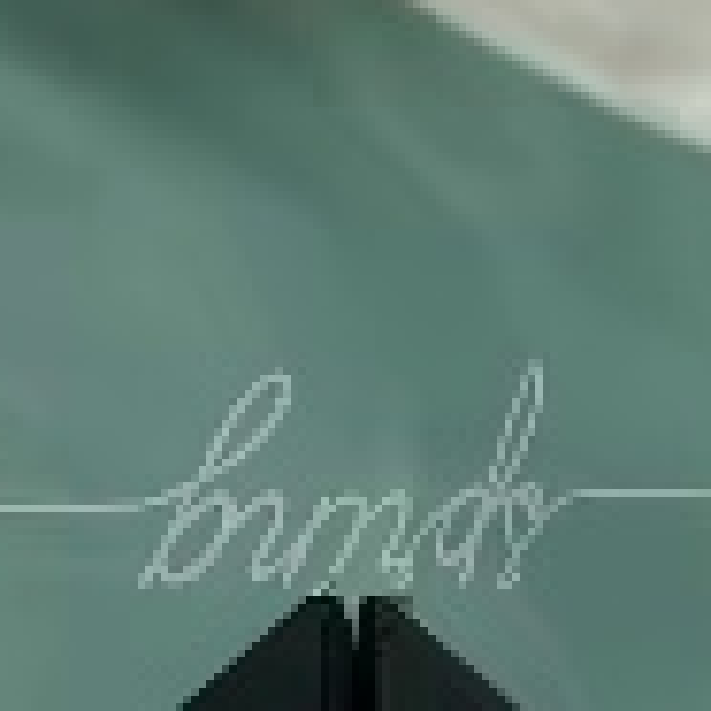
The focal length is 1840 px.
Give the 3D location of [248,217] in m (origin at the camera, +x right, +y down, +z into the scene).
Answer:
(-0.018, -0.024, 0.315)

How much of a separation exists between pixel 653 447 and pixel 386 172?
0.094m

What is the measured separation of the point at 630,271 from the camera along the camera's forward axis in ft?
1.246

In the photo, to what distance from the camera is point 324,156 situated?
1.067ft

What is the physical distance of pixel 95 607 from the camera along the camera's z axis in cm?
29.8

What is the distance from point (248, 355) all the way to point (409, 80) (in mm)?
62

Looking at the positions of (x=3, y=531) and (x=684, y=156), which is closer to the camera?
(x=3, y=531)

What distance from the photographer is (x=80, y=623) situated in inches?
11.65

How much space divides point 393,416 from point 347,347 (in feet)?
0.056

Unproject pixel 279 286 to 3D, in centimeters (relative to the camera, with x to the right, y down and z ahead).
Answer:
(-1.3, -1.2, 32.0)

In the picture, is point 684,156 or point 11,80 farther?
point 684,156

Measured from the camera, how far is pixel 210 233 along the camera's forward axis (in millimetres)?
310

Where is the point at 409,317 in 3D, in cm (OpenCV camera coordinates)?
(1.0, -0.7, 34.0)

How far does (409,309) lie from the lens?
1.116ft

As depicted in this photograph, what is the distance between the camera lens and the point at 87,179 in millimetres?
293

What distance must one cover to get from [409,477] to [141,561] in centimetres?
6.0

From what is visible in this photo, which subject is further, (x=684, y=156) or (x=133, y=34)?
(x=684, y=156)

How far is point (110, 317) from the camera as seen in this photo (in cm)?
29.8

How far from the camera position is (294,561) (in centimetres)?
32.5

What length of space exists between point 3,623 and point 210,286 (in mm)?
66

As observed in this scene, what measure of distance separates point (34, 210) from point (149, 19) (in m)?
0.038
